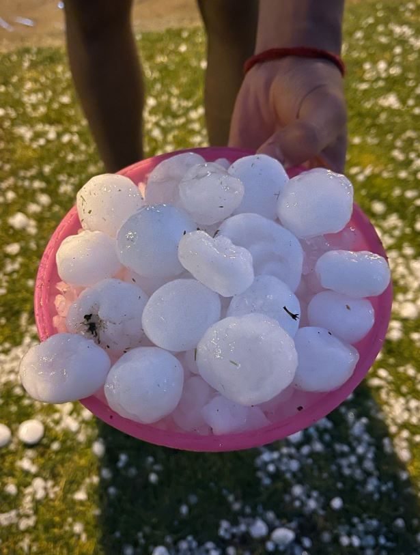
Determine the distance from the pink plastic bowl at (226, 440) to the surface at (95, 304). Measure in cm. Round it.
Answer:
10
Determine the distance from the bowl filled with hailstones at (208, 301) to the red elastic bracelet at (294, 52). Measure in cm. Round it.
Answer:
22
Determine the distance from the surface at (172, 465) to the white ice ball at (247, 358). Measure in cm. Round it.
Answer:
24
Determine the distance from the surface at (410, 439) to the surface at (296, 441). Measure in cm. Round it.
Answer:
9
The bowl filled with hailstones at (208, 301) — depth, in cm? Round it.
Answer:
44
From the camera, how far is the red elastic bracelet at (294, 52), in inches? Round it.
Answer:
22
